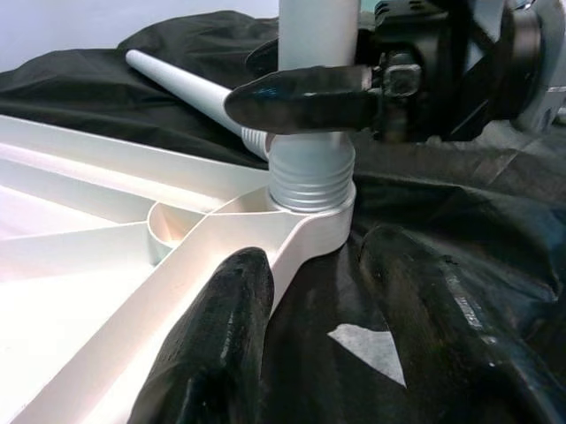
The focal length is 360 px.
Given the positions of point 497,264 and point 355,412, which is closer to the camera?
point 355,412

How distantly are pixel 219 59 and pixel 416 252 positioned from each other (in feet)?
1.380

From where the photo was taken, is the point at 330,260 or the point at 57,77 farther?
the point at 57,77

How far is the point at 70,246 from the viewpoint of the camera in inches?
7.63

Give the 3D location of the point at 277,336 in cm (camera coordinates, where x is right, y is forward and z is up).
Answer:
(-0.4, 17.0, -5.9)

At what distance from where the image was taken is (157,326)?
154 mm

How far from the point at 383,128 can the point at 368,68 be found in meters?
0.025

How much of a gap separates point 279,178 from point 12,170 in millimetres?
206

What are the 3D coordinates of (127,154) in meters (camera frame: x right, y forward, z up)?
(-0.119, 0.267, 0.046)

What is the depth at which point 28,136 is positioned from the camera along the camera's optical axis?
307 millimetres

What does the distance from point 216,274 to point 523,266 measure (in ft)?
0.606

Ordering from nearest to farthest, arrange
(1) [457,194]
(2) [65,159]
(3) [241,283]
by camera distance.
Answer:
(3) [241,283] → (1) [457,194] → (2) [65,159]

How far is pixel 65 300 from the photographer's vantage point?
0.189 metres

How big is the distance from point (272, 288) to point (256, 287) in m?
0.023

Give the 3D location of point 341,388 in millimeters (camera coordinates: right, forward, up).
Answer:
(25, 150, -74)

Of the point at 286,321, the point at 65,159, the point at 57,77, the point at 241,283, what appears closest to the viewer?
the point at 241,283

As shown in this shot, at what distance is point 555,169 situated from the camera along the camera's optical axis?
0.819ft

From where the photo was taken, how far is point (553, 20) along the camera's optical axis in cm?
12.4

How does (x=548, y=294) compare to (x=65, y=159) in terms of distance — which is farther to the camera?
(x=65, y=159)

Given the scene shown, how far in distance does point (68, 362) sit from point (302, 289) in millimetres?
109

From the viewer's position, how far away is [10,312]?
0.602 feet

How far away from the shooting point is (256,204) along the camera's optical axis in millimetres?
215

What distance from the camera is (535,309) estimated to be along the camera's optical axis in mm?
174
